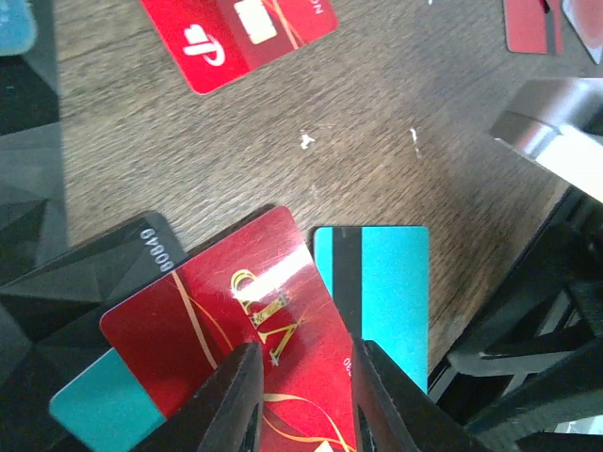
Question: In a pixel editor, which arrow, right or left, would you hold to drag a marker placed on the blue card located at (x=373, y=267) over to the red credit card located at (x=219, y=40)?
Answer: left

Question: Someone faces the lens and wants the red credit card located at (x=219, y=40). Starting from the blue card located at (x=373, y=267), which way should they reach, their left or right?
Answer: right

